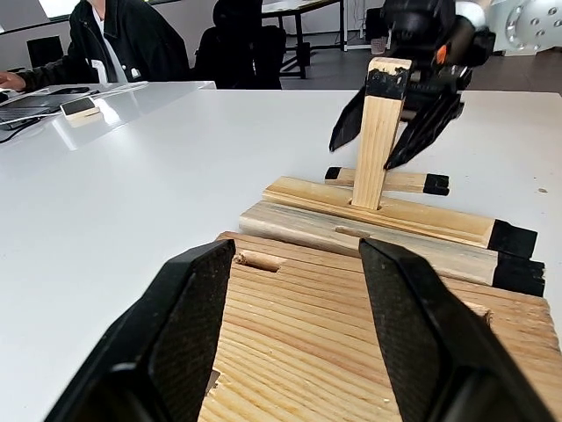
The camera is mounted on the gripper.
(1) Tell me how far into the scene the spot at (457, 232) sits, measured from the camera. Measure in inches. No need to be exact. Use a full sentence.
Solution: The spot at (457, 232) sits 9 inches from the camera.
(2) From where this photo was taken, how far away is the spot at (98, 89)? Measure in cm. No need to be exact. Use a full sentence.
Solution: From the lens, the spot at (98, 89) is about 92 centimeters away.
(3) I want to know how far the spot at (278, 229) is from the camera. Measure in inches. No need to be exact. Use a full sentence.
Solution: In this image, the depth of the spot at (278, 229) is roughly 10 inches.
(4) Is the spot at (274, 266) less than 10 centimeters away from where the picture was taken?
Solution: no
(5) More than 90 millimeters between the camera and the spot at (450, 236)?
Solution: yes
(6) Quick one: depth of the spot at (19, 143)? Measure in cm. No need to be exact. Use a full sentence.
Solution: The spot at (19, 143) has a depth from the camera of 60 centimeters.
